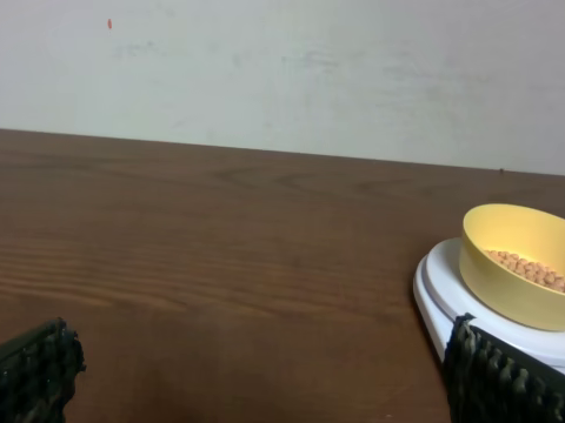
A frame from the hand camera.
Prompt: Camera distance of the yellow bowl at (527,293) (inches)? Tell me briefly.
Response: 10.2 in, roughly.

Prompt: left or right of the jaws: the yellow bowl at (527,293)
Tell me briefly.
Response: Right, as far as I can tell.

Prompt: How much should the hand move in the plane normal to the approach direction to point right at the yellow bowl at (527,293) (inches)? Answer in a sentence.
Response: Move 7.1 in to the right and 3.6 in down.

